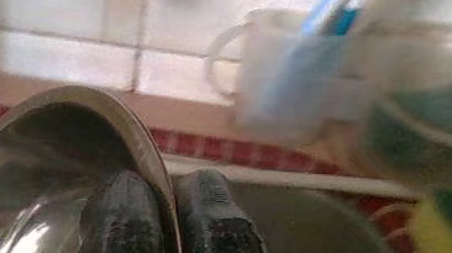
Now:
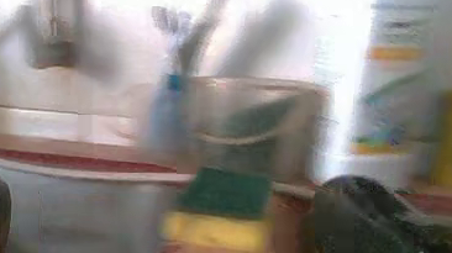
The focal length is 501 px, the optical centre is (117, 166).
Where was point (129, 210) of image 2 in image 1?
hidden
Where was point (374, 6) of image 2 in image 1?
out of view
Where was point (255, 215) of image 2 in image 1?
out of view
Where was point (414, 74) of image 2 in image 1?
out of view
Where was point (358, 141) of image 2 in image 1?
out of view
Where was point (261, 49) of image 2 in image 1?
out of view
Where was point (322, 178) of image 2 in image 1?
out of view
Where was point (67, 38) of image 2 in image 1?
out of view
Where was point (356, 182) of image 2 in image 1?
on the gripper
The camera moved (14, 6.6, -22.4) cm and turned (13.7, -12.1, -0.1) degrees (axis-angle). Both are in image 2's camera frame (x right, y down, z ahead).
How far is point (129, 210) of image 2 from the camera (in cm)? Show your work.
Match in image 1: hidden, so can't triangulate
Depth by eye ≈ 52.3 cm
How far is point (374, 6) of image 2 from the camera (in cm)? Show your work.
Match in image 1: out of view, so can't triangulate
Depth by eye ≈ 39.5 cm
